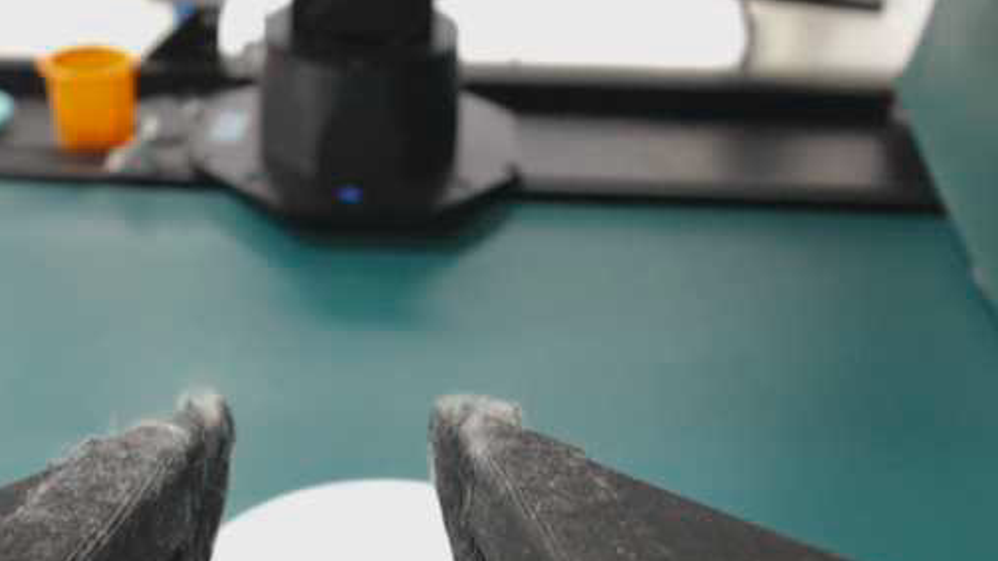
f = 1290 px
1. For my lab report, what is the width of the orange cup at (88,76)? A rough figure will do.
51 mm
